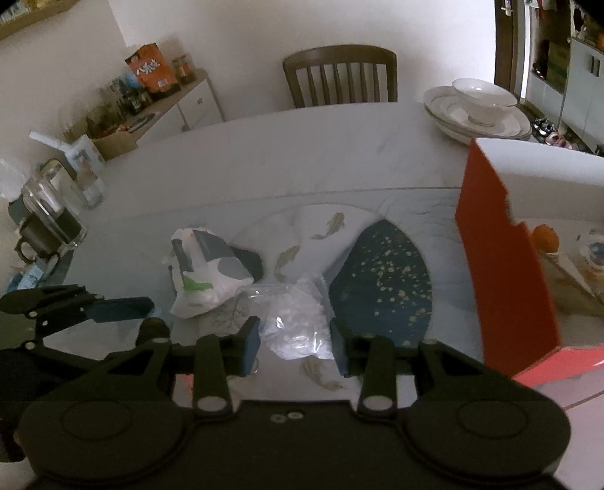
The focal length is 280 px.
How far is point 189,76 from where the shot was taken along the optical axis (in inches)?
38.24

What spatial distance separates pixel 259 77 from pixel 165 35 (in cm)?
49.9

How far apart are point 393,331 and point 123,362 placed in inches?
8.54

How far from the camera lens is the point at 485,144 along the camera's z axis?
20.9cm

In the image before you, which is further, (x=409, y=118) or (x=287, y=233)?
(x=409, y=118)

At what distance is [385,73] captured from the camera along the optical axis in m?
0.879

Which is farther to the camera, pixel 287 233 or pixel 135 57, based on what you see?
pixel 135 57

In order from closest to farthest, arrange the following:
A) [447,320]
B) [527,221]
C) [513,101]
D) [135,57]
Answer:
[447,320] < [527,221] < [513,101] < [135,57]

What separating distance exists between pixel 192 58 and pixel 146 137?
56.7cm

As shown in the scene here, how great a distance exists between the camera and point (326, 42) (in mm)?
876

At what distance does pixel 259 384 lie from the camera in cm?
23.0

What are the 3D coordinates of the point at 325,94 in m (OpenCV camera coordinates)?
(0.125, -0.686, 1.038)

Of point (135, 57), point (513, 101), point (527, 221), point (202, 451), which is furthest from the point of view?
point (135, 57)

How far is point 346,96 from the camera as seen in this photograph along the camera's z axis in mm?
1030

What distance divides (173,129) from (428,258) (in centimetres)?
92.8

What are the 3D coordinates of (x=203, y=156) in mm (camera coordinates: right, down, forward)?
(-183, -200, 515)

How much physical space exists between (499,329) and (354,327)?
129 mm

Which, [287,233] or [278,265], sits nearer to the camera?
[278,265]

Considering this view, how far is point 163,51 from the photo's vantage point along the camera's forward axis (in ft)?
3.003

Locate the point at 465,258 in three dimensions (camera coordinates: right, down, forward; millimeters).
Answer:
(179, 1, 258)

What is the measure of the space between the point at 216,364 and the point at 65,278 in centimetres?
52.4

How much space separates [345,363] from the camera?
100 mm

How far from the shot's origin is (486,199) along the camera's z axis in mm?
199
